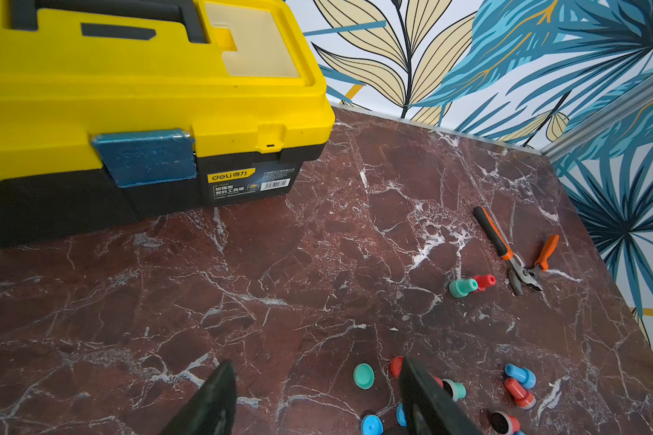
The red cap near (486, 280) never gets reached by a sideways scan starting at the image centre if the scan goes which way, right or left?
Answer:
left
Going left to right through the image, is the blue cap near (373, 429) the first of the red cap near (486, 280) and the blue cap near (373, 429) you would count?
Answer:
yes
